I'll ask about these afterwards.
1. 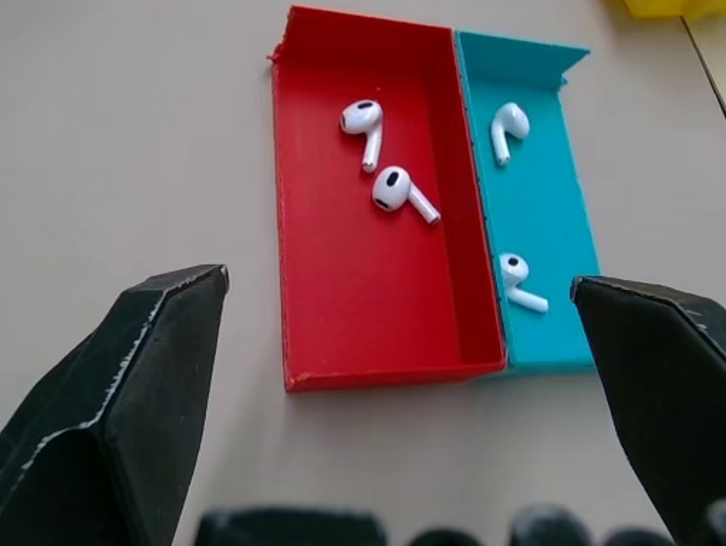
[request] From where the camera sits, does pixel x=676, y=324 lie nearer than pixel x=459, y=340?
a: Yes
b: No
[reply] a
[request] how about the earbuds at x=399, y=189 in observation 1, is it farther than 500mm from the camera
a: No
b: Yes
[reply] a
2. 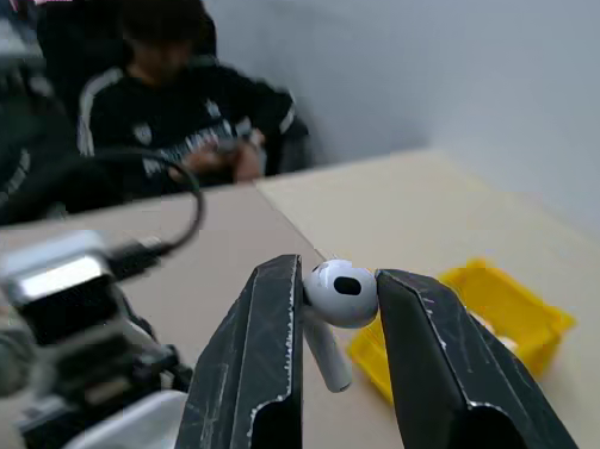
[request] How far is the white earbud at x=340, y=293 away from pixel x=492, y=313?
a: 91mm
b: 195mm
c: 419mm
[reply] c
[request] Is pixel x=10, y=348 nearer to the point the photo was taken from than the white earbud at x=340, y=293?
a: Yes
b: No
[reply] b
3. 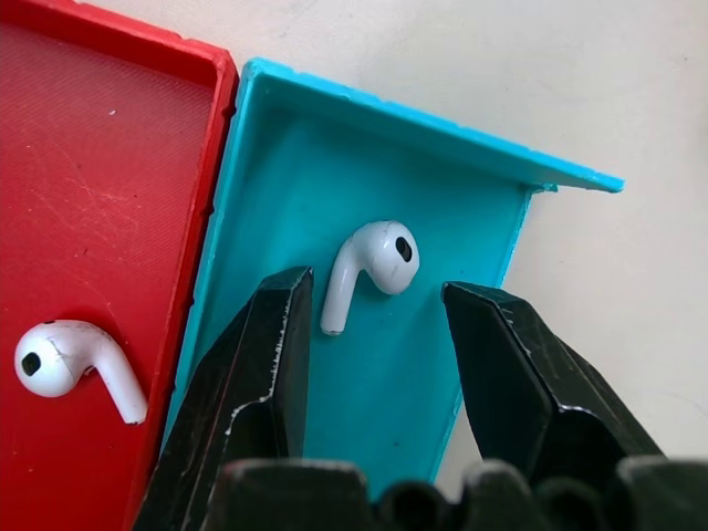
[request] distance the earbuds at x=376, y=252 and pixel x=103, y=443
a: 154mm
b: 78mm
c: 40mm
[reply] b
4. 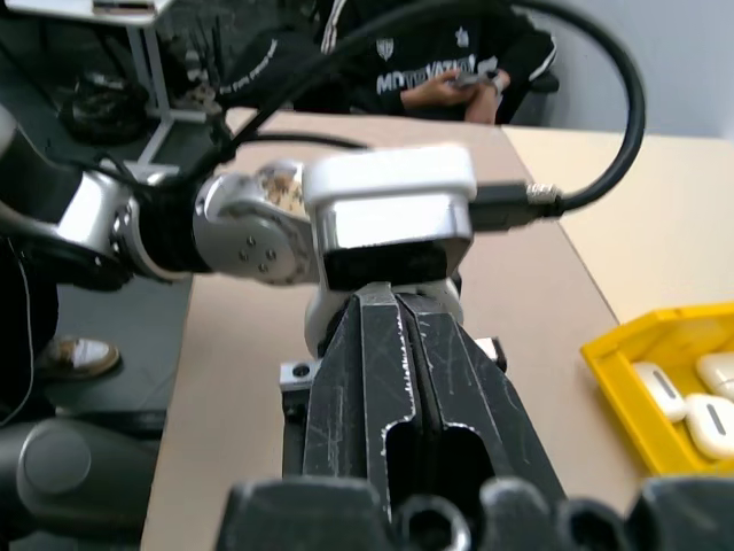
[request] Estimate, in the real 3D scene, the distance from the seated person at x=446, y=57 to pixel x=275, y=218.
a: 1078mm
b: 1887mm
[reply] a
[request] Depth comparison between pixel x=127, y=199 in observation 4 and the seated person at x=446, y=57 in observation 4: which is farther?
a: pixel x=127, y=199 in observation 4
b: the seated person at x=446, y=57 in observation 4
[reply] b
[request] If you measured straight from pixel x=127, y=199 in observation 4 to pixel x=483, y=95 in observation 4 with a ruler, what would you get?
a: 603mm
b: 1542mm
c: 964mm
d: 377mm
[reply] c
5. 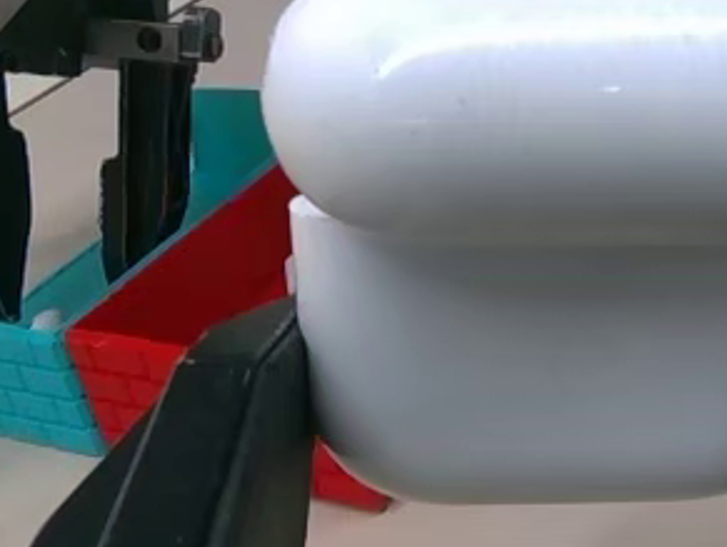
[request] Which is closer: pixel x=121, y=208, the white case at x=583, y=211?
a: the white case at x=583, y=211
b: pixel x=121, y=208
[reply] a
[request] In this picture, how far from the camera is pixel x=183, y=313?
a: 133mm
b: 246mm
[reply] b
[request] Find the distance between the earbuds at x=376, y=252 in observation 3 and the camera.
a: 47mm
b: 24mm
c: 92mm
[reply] c
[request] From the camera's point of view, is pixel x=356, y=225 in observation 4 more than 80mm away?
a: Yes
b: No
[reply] a
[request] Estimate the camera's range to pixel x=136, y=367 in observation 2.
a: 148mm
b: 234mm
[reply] b
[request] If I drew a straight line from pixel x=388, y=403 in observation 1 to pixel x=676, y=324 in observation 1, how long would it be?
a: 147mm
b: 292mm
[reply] a
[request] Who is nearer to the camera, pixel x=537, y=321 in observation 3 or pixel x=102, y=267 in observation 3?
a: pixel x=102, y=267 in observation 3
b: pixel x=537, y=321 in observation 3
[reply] b
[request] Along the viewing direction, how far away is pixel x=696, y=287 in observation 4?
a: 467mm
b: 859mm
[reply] a
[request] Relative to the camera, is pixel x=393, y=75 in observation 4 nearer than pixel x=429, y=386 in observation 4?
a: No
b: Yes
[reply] a
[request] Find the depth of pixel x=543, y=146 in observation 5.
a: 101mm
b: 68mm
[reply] b
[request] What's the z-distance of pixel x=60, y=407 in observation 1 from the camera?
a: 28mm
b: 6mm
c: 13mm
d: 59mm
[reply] d
